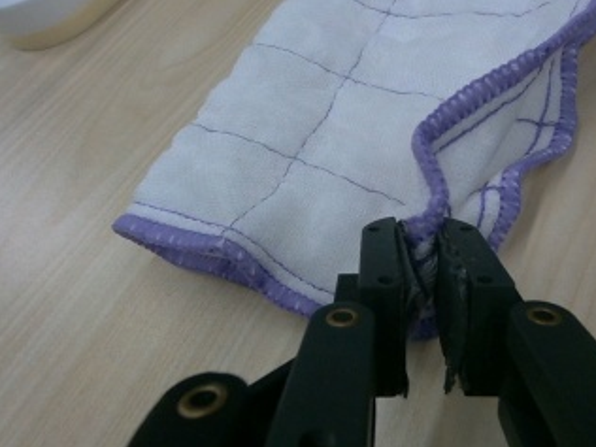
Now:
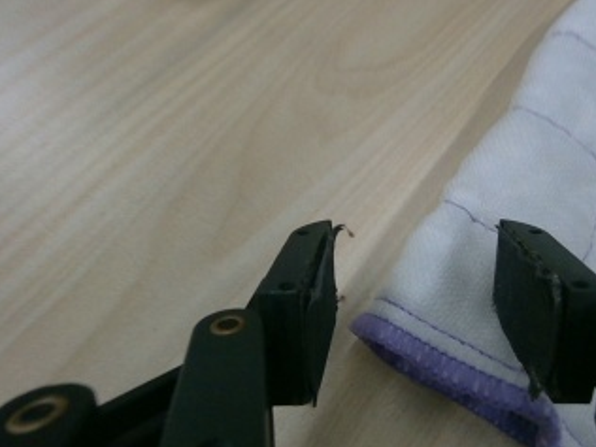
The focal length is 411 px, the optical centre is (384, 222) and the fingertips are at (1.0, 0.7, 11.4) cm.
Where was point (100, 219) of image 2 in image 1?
out of view
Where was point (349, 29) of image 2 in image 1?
[169, 39]
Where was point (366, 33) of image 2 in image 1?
[181, 37]
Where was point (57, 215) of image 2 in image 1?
out of view
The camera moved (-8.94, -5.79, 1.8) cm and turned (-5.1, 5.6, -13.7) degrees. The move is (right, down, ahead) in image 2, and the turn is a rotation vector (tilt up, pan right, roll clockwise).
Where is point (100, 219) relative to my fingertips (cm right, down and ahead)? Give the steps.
Match in image 1: out of view, so can't triangulate
Depth ≈ 13.5 cm
Right of the camera = (x - centre x) × depth / focal length = (100 - 384) × 13.5 / 411 = -9.3 cm
Down from the camera = (y - centre y) × depth / focal length = (219 - 222) × 13.5 / 411 = -0.1 cm
From the fingertips = (right, down, depth) - fingertips = (-9.3, -0.1, 13.5) - (1.0, 0.7, 11.4) = (-10.3, -0.8, 2.1) cm
If I closed now, would that point be between the fingertips? no
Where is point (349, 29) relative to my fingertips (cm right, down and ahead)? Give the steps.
Match in image 1: (169, 39)
Lens distortion: small
With the camera's turn undone = (169, 39) rotated by (5.1, -5.6, 13.7) degrees = (163, -75)
Shift in x = 163 - 349 = -186 px
Pixels from centre = 163 - 384 = -221 px
Depth = (focal length × move right - pixels from centre × move ahead) / shift = (411 × (-8.94) - (-221) × 1.8) / (-186) = (-3674.34 - (-397.8)) / (-186) = -3276.54 / (-186) = 17.6 cm
Right of the camera = (x - centre x) × depth / focal length = (349 - 384) × 17.6 / 411 = -1.5 cm
Down from the camera = (y - centre y) × depth / focal length = (29 - 222) × 17.6 / 411 = -8.3 cm
From the fingertips = (right, down, depth) - fingertips = (-1.5, -8.3, 17.6) - (1.0, 0.7, 11.4) = (-2.5, -9.0, 6.2) cm
If I closed now, would that point be between the fingertips? no
